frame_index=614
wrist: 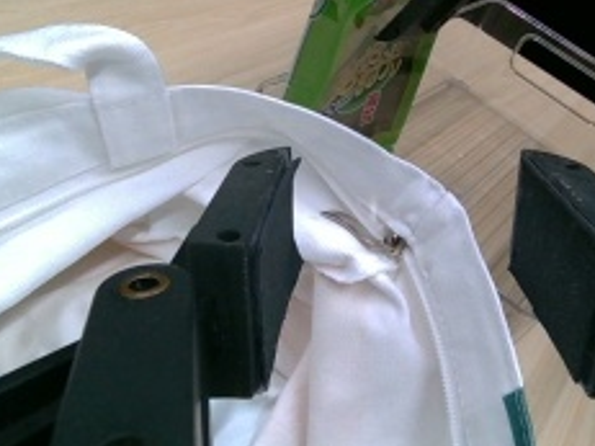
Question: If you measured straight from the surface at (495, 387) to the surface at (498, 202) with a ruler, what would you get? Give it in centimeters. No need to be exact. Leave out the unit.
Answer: 22

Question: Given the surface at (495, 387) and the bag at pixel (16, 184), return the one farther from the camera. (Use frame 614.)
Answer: bag at pixel (16, 184)

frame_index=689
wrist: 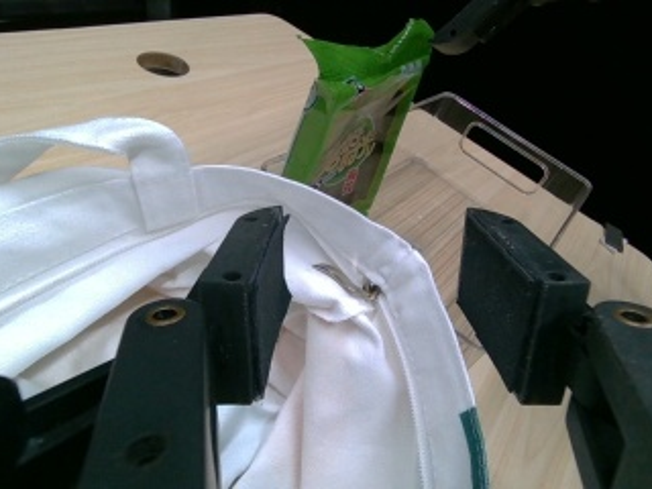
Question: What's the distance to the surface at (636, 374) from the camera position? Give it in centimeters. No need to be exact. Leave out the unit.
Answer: 6

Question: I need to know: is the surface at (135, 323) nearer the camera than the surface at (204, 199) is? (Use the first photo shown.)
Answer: yes

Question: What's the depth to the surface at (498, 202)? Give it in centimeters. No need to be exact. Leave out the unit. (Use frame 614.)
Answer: 36

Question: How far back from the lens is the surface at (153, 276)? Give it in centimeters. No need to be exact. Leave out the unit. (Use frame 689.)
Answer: 20

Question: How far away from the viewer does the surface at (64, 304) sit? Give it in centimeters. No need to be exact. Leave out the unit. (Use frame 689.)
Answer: 18

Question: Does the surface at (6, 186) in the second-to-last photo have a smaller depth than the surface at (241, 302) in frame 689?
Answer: no

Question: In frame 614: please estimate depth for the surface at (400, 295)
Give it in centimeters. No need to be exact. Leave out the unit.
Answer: 20

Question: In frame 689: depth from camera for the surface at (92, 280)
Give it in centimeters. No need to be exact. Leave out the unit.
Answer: 19

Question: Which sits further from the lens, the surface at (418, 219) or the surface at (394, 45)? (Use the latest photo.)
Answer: surface at (418, 219)

